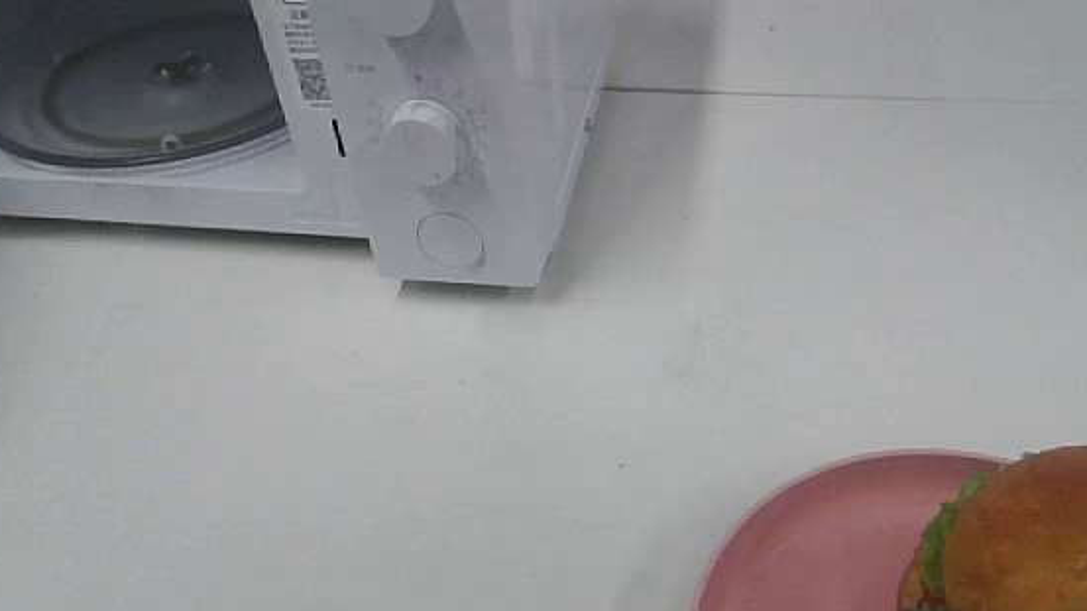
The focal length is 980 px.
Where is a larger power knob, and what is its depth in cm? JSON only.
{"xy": [427, 146], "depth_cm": 46.1}
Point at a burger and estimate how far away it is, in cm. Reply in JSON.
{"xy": [1082, 555], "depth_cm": 29.9}
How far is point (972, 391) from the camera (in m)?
0.492
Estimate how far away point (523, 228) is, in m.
0.508
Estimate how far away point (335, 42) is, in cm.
44.8
